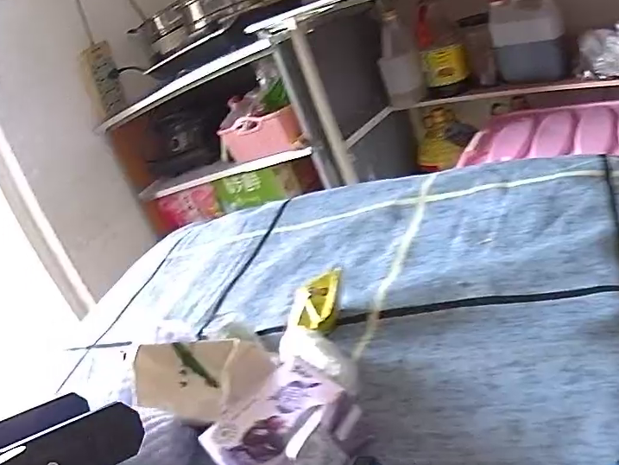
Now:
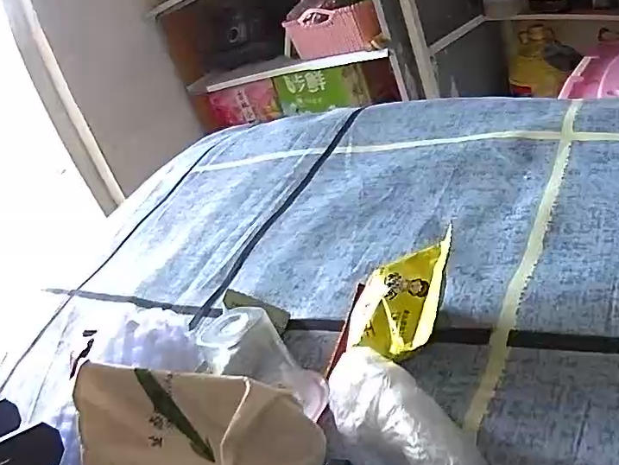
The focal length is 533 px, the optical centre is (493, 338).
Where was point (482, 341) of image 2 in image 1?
[364, 319]
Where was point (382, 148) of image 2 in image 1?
[305, 225]
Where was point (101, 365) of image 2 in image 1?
[150, 344]
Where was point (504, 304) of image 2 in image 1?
[376, 298]
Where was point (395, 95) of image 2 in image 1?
[320, 185]
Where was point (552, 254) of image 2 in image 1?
[406, 269]
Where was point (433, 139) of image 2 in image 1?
[338, 215]
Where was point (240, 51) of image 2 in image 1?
[183, 158]
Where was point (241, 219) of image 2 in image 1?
[213, 282]
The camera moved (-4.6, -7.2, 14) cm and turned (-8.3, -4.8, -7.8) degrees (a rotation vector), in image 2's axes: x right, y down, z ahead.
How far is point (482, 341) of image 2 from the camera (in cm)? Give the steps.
Match in image 1: (364, 319)
Lens distortion: small
Without the rotation = (364, 319) rotated by (8.3, 4.8, 7.8) degrees = (418, 227)
Parallax in y = 227 - 341 = -114 px
Pixels from centre = 227 - 338 = -111 px
Depth = (focal length * move down - pixels from centre * move ahead) / parallax = (533 * (-7.2) - (-111) * 14) / (-114) = (-3837.6 - (-1554)) / (-114) = -2283.6 / (-114) = 20.0 cm
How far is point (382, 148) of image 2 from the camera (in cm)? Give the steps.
Match in image 1: (305, 225)
Lens distortion: too large to triangulate
Depth: about 33.4 cm
